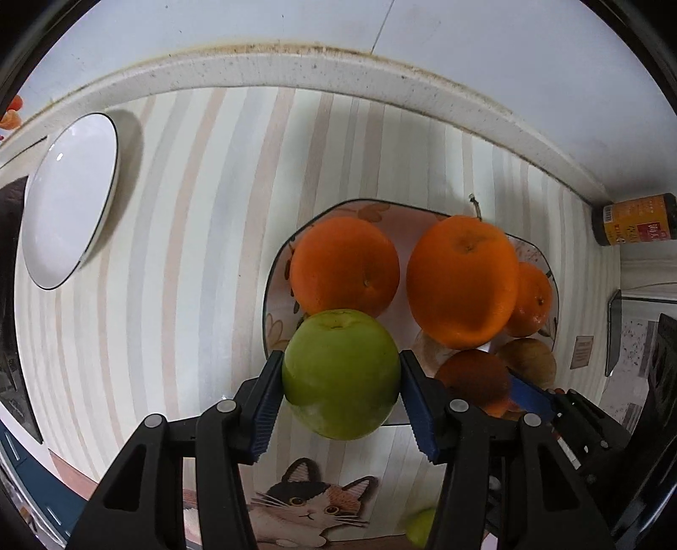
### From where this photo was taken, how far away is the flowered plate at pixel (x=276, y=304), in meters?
around 0.159 meters

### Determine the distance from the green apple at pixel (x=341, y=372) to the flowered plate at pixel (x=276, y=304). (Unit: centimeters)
around 8.1 centimeters

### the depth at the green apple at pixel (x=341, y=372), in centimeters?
around 9.2 centimeters

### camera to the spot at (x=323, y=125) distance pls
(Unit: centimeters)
around 18.3 centimeters

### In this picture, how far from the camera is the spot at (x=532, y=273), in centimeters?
around 16.3 centimeters

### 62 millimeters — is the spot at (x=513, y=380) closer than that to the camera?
nope

